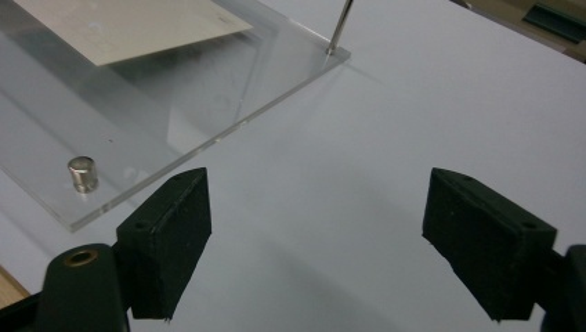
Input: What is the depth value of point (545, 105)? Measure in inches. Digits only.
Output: 11.3
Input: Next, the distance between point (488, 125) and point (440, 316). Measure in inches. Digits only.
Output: 6.9
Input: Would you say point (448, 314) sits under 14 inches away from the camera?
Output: Yep
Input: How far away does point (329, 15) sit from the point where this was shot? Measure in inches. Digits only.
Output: 12.2
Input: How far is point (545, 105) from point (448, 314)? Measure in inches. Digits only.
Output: 10.0
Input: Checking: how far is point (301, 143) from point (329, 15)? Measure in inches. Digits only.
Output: 7.1
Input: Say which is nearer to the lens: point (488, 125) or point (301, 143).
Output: point (301, 143)
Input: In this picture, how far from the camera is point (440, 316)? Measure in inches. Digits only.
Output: 5.8
